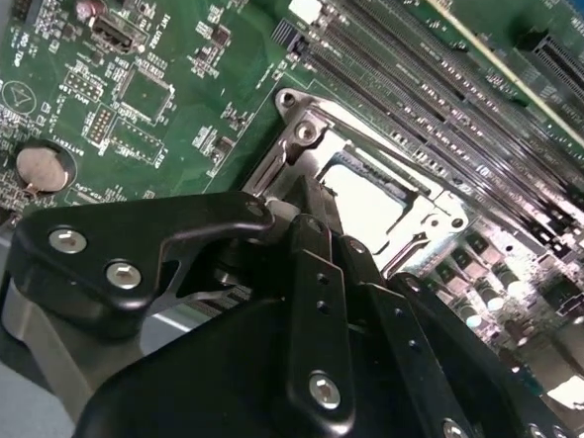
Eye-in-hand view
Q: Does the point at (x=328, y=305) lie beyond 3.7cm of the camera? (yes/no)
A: yes
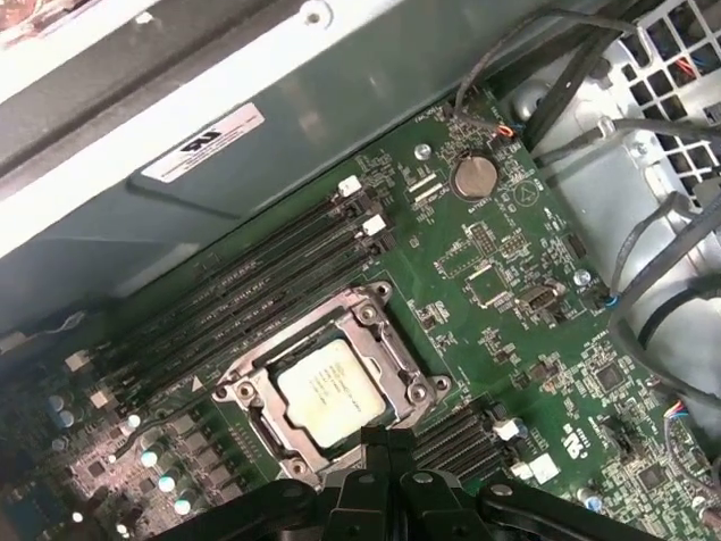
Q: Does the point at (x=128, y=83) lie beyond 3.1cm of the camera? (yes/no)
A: yes
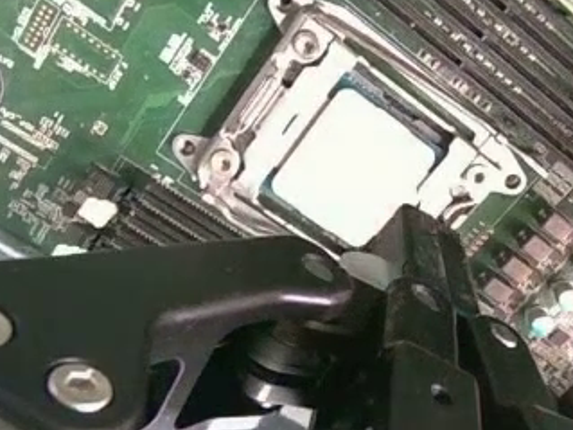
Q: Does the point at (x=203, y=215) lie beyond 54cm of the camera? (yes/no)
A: no
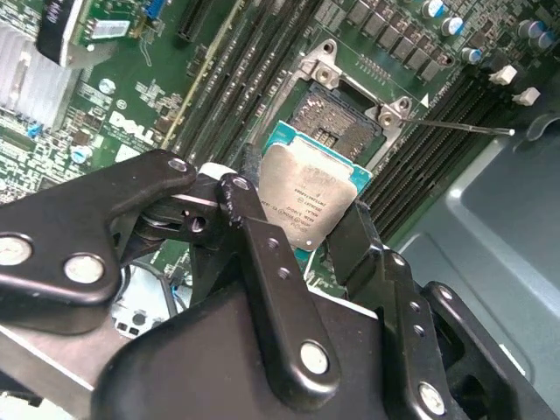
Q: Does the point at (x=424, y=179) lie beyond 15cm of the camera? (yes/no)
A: yes
